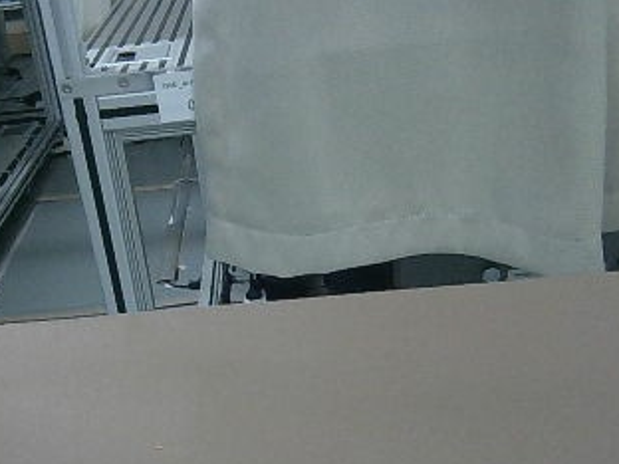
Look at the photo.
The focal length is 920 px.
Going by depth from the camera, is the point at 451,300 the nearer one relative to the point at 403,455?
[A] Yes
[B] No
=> [B]
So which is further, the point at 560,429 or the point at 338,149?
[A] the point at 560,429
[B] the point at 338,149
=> [B]
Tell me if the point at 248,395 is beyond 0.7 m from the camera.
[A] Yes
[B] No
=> [B]
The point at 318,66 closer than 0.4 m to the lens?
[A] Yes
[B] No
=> [B]
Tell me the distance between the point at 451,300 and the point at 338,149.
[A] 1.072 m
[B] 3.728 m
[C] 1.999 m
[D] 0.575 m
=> [D]
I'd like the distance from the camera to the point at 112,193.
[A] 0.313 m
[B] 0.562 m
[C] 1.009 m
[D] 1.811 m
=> [C]
